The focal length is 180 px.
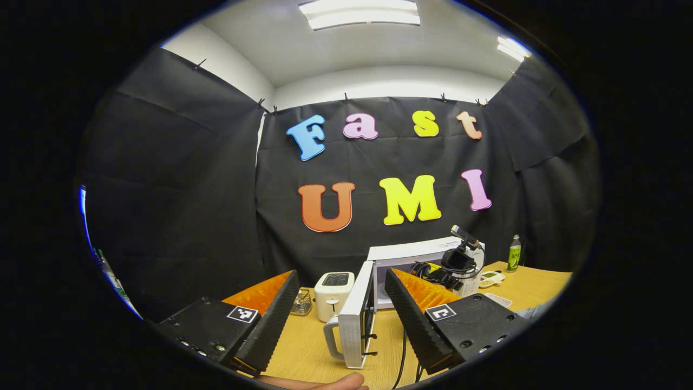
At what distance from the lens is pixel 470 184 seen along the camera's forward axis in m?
0.809

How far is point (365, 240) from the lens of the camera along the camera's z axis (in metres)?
0.840

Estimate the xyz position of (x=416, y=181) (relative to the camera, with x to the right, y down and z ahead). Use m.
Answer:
(0.408, -0.100, 0.890)

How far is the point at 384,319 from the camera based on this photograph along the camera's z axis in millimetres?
389

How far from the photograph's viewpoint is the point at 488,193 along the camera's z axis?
0.773m

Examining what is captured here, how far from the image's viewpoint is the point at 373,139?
97.4 centimetres

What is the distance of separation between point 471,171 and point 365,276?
37.60 inches

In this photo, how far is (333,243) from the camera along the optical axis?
843mm

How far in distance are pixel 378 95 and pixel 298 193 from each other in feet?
3.254

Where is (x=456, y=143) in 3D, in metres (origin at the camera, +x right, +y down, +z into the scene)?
(0.717, -0.381, 0.870)

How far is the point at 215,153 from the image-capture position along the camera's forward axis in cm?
66.0

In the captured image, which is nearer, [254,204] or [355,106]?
[254,204]

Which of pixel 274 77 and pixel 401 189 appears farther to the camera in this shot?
pixel 274 77

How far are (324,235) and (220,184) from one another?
600 mm

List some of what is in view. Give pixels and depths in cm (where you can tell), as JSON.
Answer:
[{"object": "white toaster", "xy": [334, 287], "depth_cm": 42.6}, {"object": "green bottle", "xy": [513, 253]}]

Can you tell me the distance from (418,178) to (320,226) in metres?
0.606

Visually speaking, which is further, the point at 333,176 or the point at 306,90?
the point at 306,90

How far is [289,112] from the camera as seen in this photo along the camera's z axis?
1053 mm
